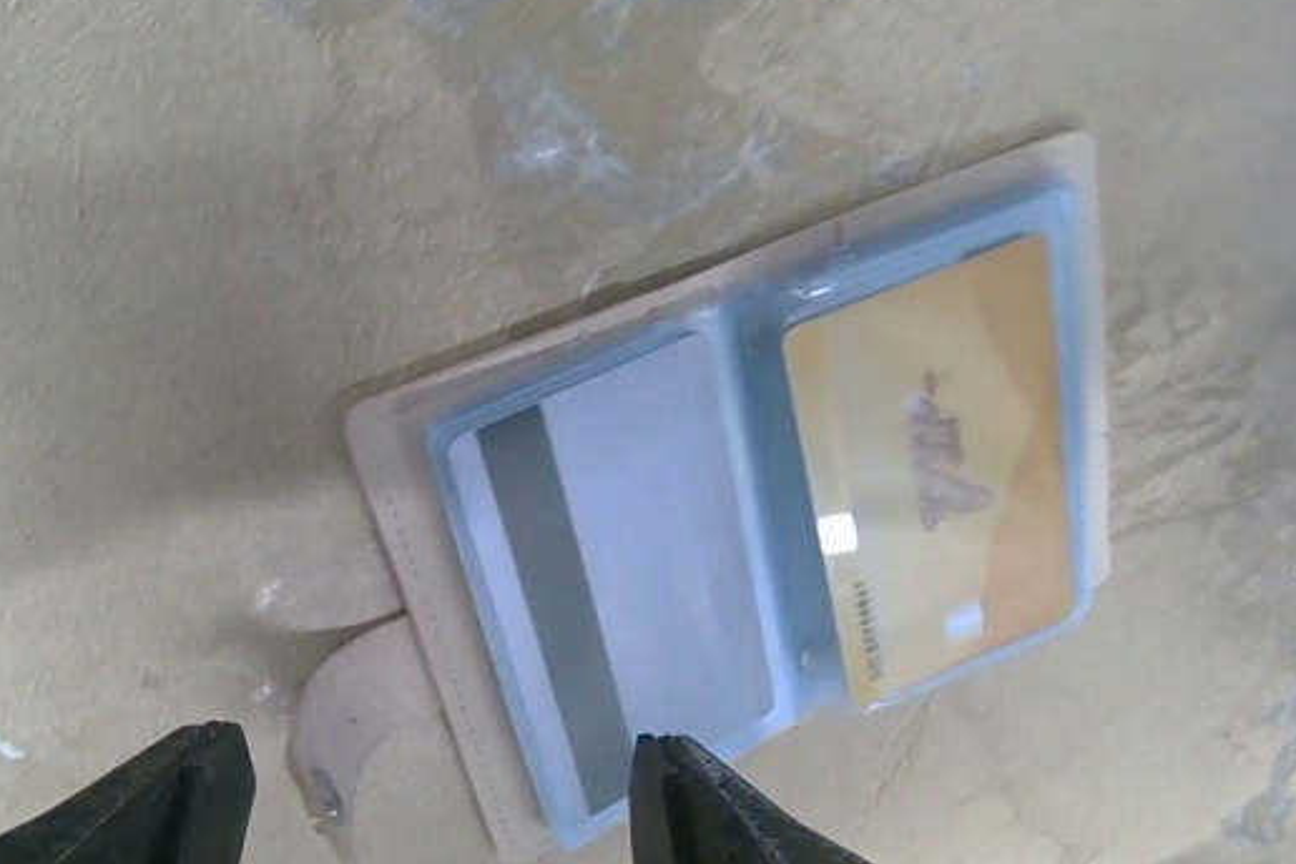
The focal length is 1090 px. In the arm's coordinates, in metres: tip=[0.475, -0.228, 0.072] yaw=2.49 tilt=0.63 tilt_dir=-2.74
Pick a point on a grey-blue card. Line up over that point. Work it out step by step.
Grey-blue card: pixel (619, 566)
Spot straight below the gripper: (345, 615)
Gap right in the image ≈ 0.052 m
Gap up in the image ≈ 0.006 m
Image right, in the arm's axes = (cos(yaw), sin(yaw)) = (cos(2.49), sin(2.49)) = (-0.795, 0.606)
Image up, in the arm's axes = (-sin(yaw), cos(yaw)) = (-0.606, -0.795)
Move = gap right × image right + gap up × image up = 0.052 × (-0.795, 0.606) + 0.006 × (-0.606, -0.795) = (-0.045, 0.027) m
Target = tip + move = (0.475, -0.228) + (-0.045, 0.027) = (0.430, -0.201) m
Length of the move = √((-0.045)² + 0.027²) = 0.052 m
Lined up already (within 0.02 m)? 0.052 ≥ 0.02, so no
